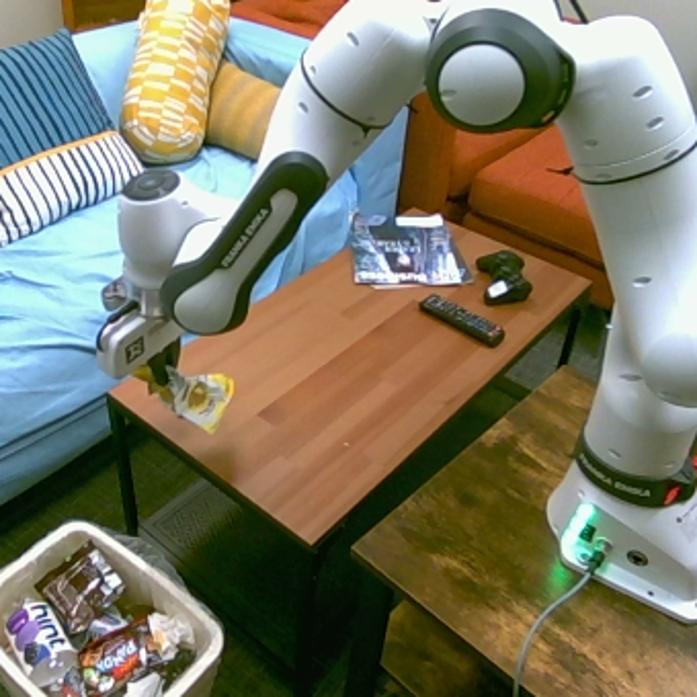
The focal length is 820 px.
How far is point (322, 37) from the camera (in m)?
0.778
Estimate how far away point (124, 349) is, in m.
1.006
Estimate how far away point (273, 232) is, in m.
0.832
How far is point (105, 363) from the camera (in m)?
1.003
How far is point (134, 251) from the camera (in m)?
0.935
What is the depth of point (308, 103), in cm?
79.4
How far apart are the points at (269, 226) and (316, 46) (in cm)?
18.1
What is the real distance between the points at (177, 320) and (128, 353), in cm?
8.7
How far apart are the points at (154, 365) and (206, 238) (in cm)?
25.7
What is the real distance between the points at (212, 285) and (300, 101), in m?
0.211
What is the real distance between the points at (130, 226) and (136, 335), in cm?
15.9
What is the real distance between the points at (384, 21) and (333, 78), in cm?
7.0
